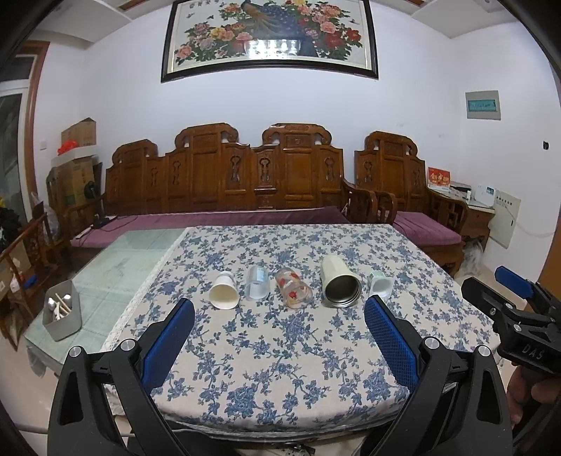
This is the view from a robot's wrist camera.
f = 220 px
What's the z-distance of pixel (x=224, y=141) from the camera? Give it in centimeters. ~149.6 centimeters
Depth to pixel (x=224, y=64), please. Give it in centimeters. ~124.4 centimeters
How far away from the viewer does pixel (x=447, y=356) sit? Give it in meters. ~0.055 meters
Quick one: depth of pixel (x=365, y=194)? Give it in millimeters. ~1122 millimeters
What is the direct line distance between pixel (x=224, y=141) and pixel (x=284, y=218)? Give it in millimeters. ~778 millimeters
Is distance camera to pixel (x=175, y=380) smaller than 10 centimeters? no
